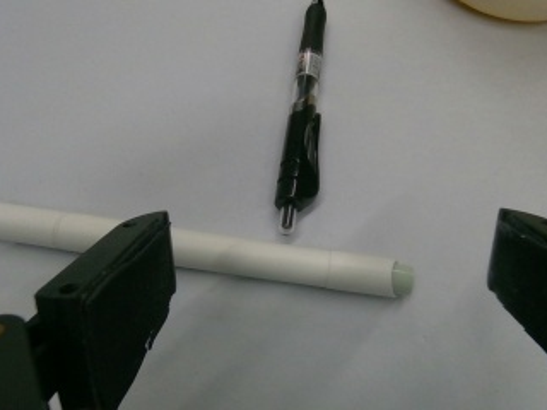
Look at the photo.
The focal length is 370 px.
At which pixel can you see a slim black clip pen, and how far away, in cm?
301,120, 15.4 centimeters
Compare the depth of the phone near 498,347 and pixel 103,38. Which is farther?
I can't find the phone in this picture.
